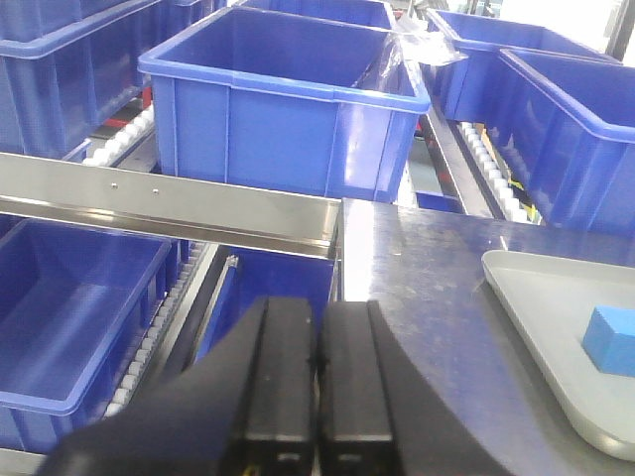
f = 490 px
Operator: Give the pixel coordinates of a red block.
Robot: I'd need a view that shows the red block, and this one doesn't.
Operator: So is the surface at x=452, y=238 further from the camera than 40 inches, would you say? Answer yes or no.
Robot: No.
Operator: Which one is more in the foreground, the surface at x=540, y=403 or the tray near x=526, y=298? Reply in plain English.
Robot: Looks like the surface at x=540, y=403.
